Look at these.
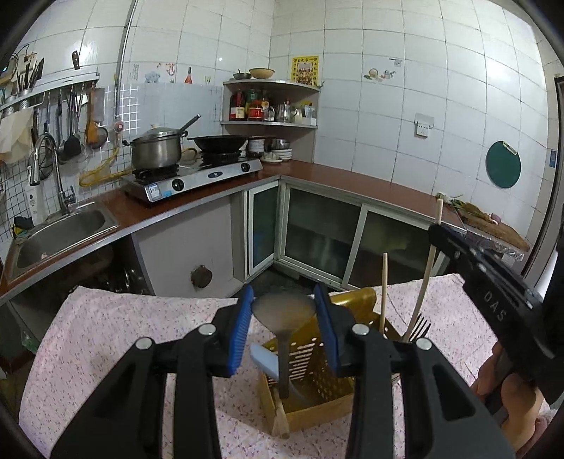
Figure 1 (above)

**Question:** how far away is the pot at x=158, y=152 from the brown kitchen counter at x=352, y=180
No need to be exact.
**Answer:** 1117 millimetres

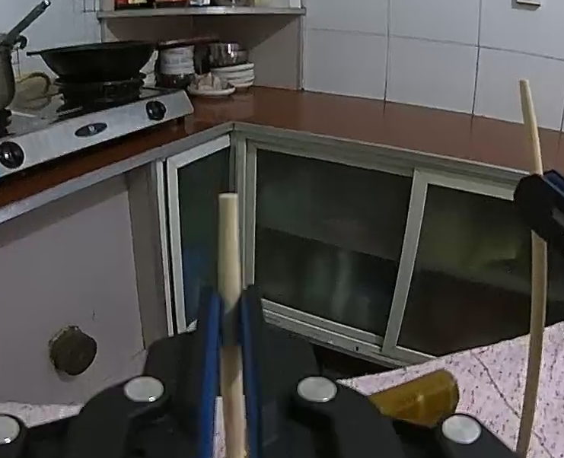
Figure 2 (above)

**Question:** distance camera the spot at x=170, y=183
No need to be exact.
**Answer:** 1102 millimetres

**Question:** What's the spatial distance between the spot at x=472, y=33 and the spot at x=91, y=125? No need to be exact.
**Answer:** 1232 millimetres

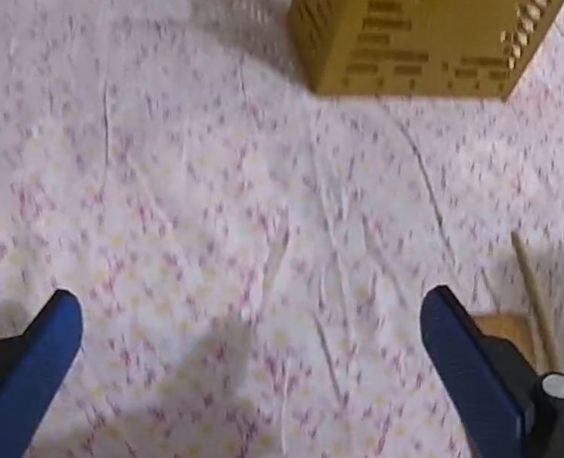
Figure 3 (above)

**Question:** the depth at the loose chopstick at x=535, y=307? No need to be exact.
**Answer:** 214 millimetres

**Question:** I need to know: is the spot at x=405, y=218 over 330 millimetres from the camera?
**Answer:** No

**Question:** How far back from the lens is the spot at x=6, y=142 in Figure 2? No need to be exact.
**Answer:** 745 millimetres

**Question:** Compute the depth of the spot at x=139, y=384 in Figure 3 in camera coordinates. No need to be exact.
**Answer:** 163 millimetres

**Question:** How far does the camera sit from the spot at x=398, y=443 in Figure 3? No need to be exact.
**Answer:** 171 millimetres

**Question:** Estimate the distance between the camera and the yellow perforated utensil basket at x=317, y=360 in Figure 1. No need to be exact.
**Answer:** 225 millimetres

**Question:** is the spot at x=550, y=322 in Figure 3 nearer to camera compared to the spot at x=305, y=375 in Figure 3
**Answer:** No

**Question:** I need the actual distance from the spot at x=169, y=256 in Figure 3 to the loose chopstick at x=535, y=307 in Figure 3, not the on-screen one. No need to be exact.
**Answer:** 184 millimetres

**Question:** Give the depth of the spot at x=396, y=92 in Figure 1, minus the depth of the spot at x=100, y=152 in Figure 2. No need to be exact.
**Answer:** 188 millimetres

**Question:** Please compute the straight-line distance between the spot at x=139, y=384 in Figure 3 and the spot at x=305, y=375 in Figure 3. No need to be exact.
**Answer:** 64 millimetres

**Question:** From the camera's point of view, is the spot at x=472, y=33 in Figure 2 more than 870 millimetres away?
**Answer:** Yes

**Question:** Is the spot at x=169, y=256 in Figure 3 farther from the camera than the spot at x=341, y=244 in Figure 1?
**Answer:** No

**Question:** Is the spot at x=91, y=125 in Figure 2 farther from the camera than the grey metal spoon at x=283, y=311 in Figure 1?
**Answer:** Yes

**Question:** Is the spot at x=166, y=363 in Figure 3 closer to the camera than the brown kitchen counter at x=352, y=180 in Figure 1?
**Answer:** Yes

